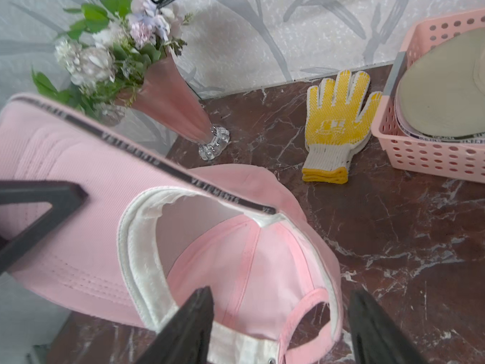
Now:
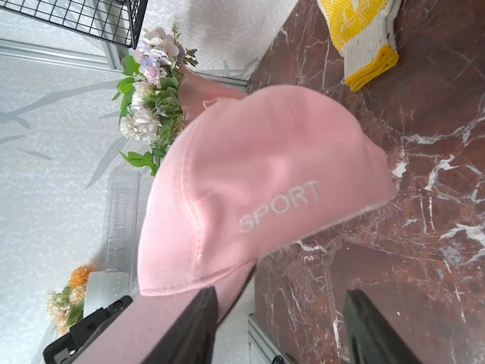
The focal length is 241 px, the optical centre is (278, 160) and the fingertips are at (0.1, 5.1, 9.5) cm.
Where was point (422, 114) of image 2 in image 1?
[346, 230]
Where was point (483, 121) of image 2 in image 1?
[383, 259]
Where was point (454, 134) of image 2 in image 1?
[362, 257]
